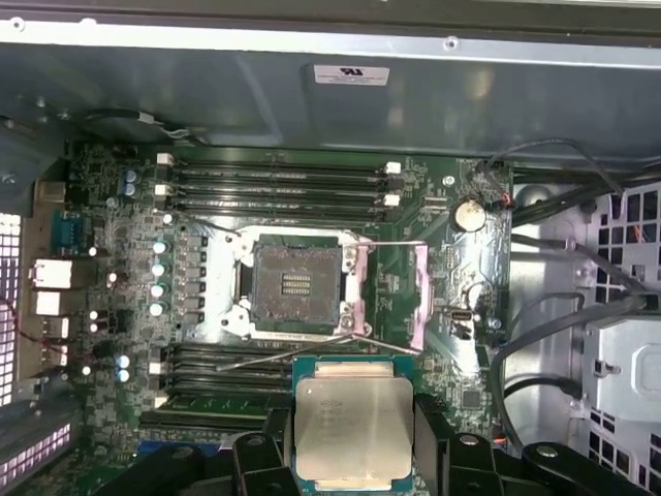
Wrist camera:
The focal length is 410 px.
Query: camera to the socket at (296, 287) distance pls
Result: The socket at (296, 287) is at a depth of 276 mm.
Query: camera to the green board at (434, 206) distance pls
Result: The green board at (434, 206) is at a depth of 280 mm.
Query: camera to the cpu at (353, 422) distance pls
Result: The cpu at (353, 422) is at a depth of 144 mm.
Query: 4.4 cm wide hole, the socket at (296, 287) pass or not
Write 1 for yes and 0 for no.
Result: 0
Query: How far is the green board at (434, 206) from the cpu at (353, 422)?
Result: The vector from the green board at (434, 206) to the cpu at (353, 422) has a length of 176 mm.
